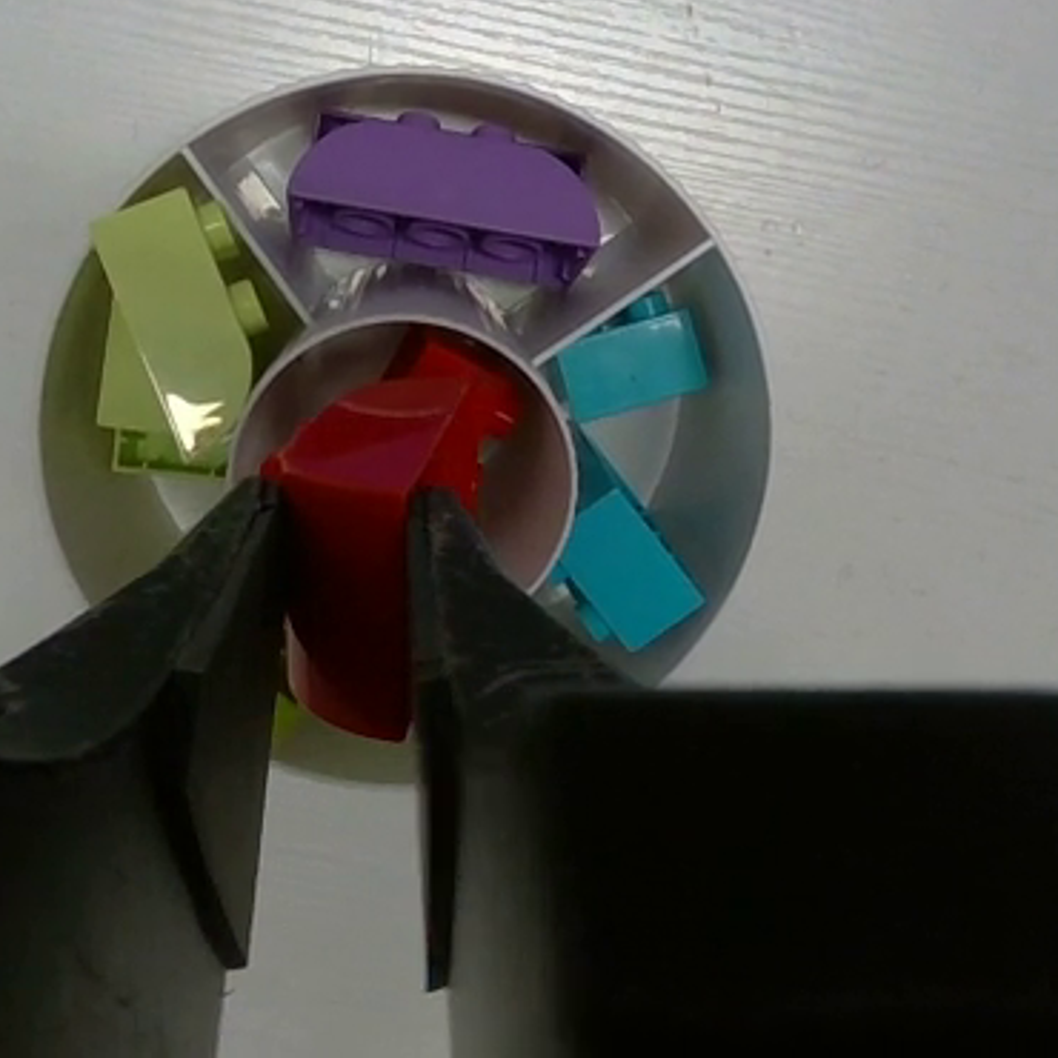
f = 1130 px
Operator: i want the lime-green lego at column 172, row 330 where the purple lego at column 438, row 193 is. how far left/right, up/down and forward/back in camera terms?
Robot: 4.9 centimetres to the right, 2.8 centimetres up, 2.0 centimetres forward
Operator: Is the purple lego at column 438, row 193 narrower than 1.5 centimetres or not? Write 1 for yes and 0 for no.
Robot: 0
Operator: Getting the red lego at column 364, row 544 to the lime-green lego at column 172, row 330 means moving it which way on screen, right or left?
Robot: Left
